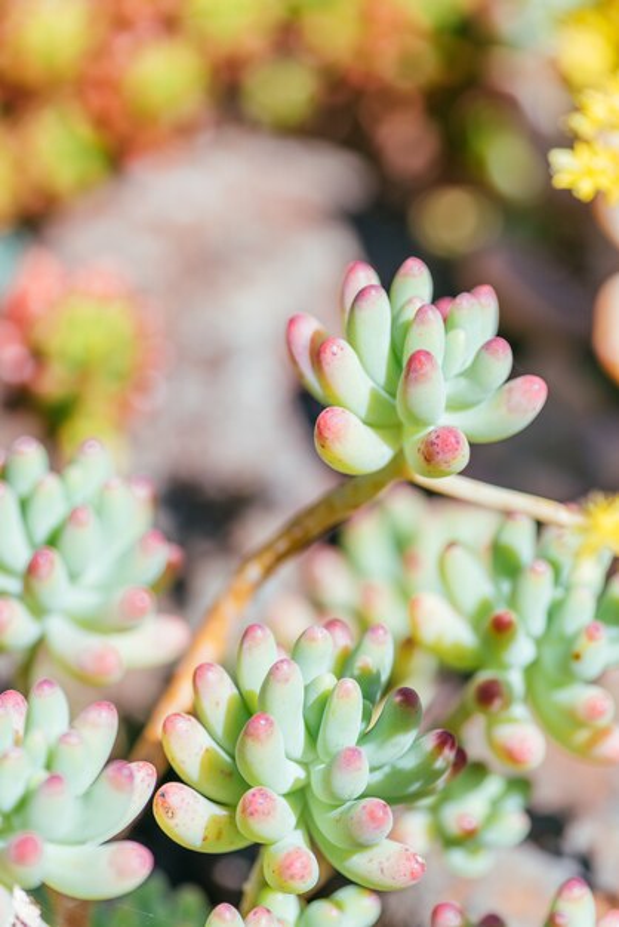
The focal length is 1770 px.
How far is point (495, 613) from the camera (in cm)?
30.8
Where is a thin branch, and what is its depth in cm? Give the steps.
Pixel: (296, 544)
Edges: (132, 753), (465, 477)
Apparent size = √((465 - 132)² + (753 - 477)²) = 433 px
Real size ≈ 7.6 cm
Distance from the camera = focal length · real size / apparent size = 1770 · 7.6 / 433 = 31.1 cm
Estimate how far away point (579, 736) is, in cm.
30.6
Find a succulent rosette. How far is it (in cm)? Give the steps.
Pixel: (302, 760)
Edges: (169, 760), (453, 757)
Apparent size = √((453 - 169)² + (760 - 757)²) = 284 px
Real size ≈ 4.4 cm
Distance from the camera = focal length · real size / apparent size = 1770 · 4.4 / 284 = 27.4 cm
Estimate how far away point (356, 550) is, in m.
0.376
